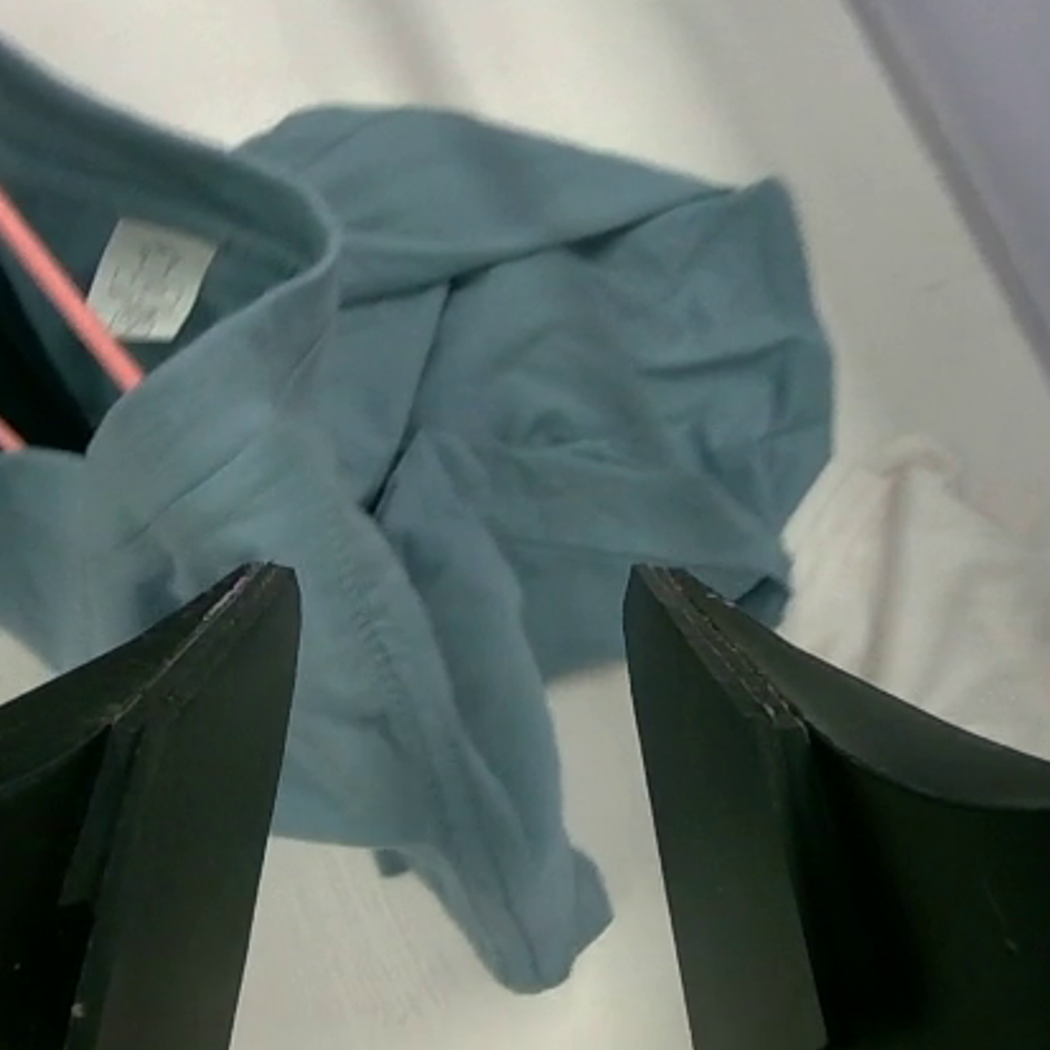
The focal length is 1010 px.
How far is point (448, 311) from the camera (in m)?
0.48
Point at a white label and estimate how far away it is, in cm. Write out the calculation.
Pixel: (153, 265)
Endpoints: (99, 262), (195, 302)
Apparent size = sqrt((195 - 99)**2 + (302 - 262)**2) = 104 px
Actual size ~ 2.4 cm
Distance from the camera = focal length * actual size / apparent size = 1010 * 2.4 / 104 = 23.3 cm
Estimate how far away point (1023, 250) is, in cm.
60.1
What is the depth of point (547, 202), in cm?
50.7
